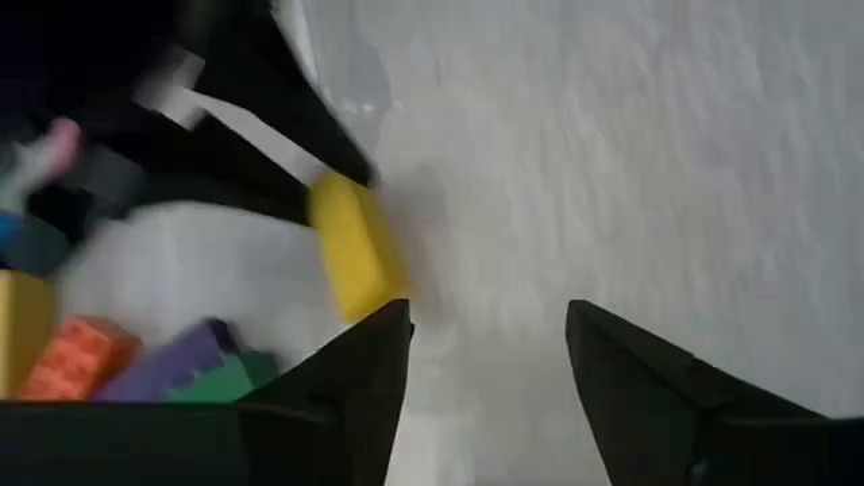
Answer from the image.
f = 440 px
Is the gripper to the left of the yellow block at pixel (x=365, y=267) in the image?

No

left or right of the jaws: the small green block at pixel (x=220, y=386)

Left

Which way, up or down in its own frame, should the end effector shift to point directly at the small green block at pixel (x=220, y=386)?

Down

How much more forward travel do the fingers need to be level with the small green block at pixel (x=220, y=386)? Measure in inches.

2.9 in

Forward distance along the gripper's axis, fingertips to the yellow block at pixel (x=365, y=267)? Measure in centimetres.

4.3 cm

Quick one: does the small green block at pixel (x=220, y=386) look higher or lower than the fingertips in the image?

Lower

